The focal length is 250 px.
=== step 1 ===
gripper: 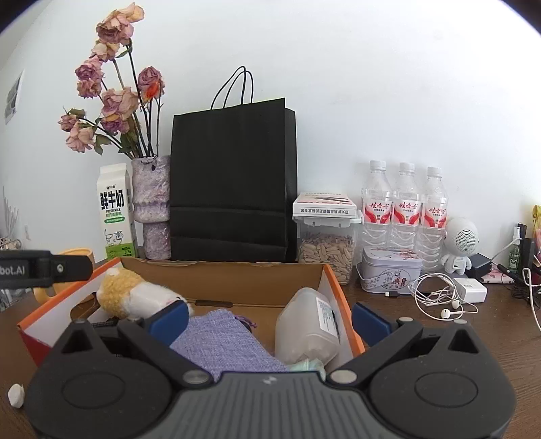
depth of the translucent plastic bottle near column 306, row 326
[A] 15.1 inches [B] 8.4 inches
[B]
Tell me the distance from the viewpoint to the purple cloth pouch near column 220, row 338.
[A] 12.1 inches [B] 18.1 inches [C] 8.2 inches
[C]
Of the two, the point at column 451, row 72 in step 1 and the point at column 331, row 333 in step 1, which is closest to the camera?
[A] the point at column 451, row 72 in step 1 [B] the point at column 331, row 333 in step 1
[B]
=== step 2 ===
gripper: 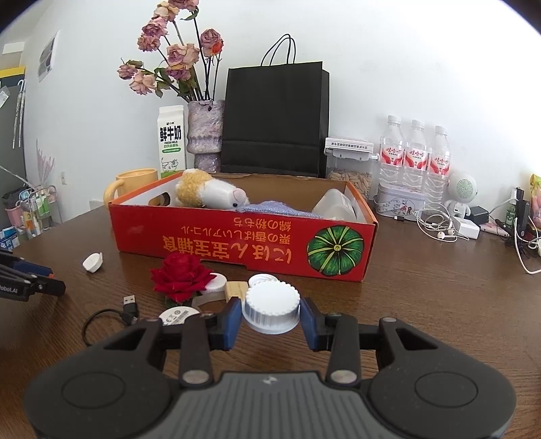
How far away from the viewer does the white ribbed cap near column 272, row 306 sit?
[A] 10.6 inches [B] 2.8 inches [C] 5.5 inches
[C]
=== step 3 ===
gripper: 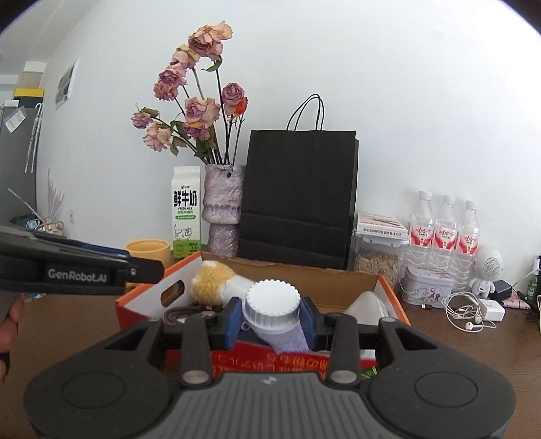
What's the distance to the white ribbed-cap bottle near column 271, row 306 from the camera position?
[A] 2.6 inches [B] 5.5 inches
[B]
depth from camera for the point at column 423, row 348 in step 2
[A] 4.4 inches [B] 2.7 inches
[B]
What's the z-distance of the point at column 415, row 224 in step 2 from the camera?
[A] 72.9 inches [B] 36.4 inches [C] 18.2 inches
[C]
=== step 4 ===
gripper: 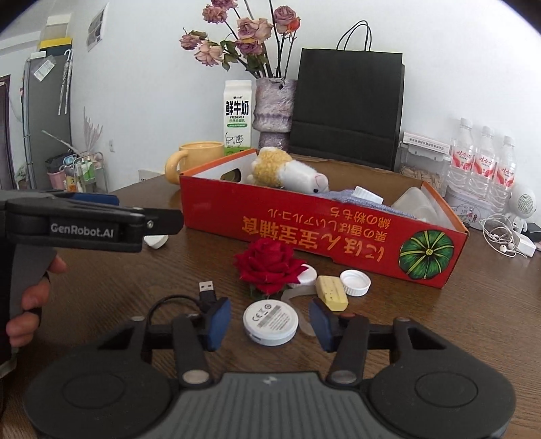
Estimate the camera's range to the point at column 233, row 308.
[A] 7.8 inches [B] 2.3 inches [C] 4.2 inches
[A]
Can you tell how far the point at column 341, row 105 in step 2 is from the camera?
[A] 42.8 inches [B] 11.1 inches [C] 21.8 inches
[C]
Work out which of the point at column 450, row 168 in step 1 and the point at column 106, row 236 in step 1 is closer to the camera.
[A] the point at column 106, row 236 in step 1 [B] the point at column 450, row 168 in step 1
[B]
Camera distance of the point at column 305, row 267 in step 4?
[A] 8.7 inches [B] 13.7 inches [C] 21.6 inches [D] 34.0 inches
[A]
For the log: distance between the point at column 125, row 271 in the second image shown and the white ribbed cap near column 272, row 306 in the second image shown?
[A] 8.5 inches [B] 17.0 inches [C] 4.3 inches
[A]
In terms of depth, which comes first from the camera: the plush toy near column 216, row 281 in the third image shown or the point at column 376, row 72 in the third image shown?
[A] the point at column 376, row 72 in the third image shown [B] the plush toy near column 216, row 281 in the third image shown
[B]
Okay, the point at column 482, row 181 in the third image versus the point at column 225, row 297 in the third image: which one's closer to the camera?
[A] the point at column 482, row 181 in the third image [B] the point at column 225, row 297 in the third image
[B]
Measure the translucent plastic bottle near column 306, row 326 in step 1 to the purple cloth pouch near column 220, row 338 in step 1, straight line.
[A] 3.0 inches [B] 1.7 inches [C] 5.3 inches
[A]
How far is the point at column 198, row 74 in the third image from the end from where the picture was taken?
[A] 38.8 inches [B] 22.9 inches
[B]
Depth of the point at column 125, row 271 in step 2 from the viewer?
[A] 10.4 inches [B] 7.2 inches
[A]
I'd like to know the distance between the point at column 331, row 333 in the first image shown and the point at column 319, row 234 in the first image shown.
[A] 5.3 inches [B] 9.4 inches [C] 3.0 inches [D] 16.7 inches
[B]
